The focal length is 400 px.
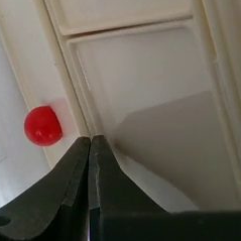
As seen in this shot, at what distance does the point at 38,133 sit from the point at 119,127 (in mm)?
65

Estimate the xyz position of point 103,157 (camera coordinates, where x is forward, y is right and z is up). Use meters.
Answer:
(0.119, -0.005, -0.011)

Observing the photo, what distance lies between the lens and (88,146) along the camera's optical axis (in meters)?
0.13

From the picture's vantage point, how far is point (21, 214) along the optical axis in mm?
79

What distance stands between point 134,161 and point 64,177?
3.3 cm

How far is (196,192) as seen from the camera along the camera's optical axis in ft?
0.34

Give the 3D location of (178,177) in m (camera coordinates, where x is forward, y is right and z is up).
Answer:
(0.108, 0.015, -0.015)

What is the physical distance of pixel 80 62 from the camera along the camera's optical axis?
13.6 cm

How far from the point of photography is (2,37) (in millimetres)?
205

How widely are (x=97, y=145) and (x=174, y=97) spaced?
0.04m

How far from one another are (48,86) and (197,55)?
105 millimetres

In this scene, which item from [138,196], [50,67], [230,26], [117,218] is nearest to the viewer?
[117,218]

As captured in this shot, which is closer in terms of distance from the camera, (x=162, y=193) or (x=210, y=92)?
(x=210, y=92)

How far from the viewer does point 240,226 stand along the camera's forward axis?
34 mm

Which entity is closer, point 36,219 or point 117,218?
point 117,218

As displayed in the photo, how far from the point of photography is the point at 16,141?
22.1 centimetres

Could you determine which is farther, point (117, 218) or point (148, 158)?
point (148, 158)

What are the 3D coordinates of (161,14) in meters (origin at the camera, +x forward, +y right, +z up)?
(0.084, 0.009, 0.023)

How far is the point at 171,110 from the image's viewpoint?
97mm

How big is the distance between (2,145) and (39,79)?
0.188 ft

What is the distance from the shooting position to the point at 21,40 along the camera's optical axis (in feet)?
0.59

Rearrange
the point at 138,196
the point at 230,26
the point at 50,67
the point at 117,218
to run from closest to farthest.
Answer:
the point at 117,218 → the point at 230,26 → the point at 138,196 → the point at 50,67

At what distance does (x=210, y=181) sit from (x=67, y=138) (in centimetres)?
9.8
